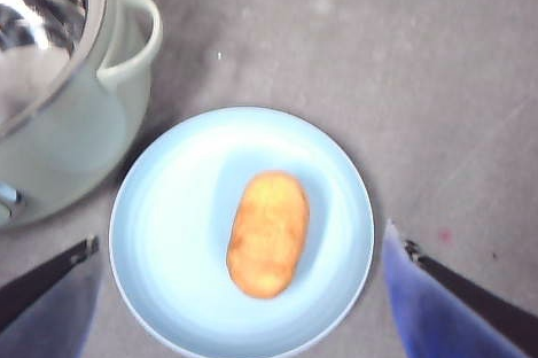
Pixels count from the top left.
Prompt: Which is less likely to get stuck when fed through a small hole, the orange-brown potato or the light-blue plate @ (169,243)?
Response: the orange-brown potato

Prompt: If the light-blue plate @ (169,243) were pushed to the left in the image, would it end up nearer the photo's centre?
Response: no

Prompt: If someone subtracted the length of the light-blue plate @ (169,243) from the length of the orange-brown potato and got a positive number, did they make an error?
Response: yes

